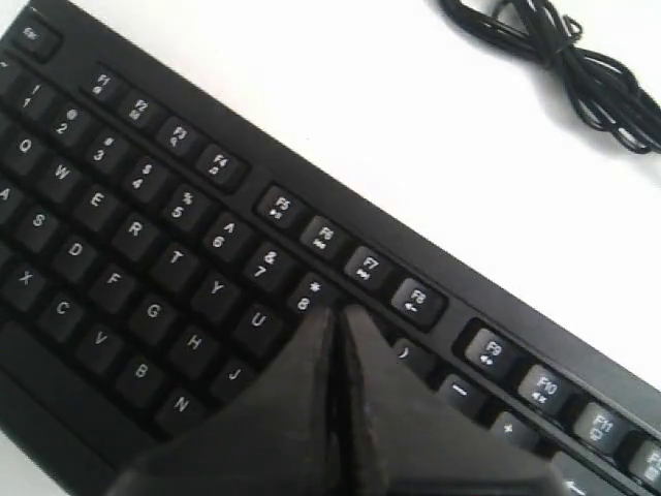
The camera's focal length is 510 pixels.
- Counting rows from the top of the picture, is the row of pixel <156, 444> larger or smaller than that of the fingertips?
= larger
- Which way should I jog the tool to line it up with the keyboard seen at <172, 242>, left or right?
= left
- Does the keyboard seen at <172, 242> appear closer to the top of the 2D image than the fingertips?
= yes
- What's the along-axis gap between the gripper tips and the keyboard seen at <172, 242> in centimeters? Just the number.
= 7.0
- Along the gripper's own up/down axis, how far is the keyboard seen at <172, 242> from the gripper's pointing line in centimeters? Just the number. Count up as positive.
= 0.4
